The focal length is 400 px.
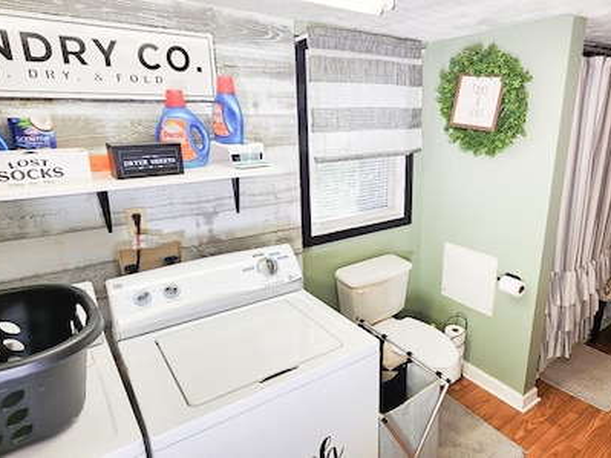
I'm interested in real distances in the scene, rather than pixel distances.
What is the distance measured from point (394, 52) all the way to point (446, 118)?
43 cm

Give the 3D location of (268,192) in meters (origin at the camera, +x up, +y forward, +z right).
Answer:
(0.17, 1.88, -0.15)

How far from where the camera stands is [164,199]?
1.66 metres

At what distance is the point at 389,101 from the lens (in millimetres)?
2084

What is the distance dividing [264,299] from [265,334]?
258mm

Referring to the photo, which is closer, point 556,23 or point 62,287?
point 62,287

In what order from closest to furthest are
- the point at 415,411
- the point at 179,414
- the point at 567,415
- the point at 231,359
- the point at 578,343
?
the point at 179,414 < the point at 231,359 < the point at 415,411 < the point at 567,415 < the point at 578,343

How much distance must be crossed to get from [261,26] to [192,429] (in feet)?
4.77

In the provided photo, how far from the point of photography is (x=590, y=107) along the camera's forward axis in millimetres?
1818

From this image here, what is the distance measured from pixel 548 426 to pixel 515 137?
1.51 meters

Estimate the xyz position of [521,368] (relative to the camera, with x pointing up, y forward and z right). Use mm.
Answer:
(-753, 2012, 1163)

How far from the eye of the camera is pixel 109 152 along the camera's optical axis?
1316 millimetres

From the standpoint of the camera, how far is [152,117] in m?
1.58

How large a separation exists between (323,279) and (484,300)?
0.91m

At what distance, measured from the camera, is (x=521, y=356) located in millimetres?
1998

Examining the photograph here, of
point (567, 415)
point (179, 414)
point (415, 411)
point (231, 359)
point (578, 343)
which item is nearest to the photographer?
point (179, 414)

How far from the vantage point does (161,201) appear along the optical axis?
5.43ft

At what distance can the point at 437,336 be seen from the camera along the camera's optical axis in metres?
2.07

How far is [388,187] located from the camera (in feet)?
7.87

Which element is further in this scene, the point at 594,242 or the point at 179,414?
the point at 594,242

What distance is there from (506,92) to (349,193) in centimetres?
96

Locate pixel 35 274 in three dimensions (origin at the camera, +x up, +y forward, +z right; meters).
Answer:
(-0.15, 1.53, -0.88)

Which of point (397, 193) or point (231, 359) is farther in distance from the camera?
point (397, 193)
